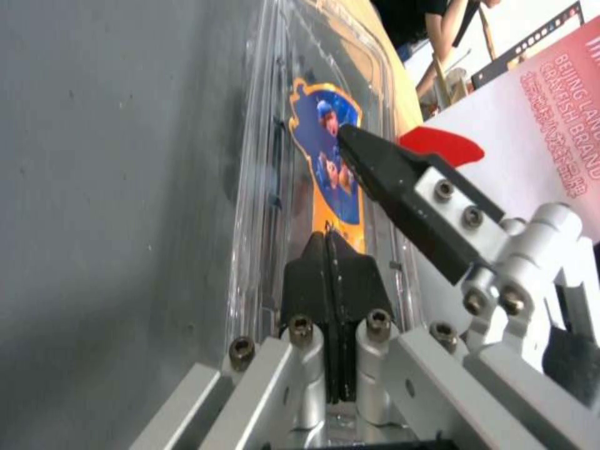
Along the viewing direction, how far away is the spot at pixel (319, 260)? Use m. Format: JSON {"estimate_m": 0.126}
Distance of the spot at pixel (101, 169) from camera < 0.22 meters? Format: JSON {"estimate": true}
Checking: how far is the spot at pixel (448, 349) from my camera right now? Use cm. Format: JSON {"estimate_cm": 8.9}
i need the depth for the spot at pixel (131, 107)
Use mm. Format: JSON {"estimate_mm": 120}
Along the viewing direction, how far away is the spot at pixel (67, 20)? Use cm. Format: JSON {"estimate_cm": 10.9}
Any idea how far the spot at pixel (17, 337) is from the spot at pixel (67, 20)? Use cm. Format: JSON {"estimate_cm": 8.5}
